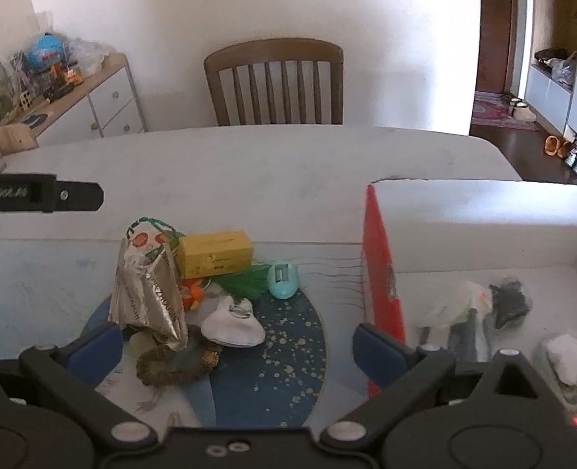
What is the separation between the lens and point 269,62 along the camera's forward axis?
1.080 m

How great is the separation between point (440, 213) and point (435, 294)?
0.262ft

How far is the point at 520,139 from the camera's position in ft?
6.825

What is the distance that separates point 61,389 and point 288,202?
15.79 inches

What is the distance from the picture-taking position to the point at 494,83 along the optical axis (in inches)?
98.90

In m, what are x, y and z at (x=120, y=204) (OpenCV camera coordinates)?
(-0.237, -0.044, 0.480)

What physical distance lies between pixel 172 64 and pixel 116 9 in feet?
0.985

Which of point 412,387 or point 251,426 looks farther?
point 251,426

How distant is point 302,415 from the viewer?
0.840 ft

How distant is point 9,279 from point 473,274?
562 millimetres

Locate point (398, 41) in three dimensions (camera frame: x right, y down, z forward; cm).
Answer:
(38.5, -63.8, 106.7)

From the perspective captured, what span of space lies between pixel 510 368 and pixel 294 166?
457 mm

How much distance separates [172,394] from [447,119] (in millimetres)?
1321

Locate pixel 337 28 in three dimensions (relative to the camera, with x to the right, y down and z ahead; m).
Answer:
(0.179, -0.669, 1.058)

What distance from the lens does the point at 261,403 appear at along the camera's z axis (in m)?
0.264

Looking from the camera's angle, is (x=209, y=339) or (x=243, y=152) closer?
(x=209, y=339)

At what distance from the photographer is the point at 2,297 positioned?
356 mm

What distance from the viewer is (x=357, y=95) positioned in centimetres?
121.2

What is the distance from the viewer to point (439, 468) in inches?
1.79

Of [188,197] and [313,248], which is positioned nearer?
[313,248]

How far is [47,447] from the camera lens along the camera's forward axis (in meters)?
0.042

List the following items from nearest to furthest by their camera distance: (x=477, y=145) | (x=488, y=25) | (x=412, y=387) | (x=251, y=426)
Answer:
1. (x=412, y=387)
2. (x=251, y=426)
3. (x=477, y=145)
4. (x=488, y=25)

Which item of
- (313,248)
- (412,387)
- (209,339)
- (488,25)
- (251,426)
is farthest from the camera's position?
(488,25)
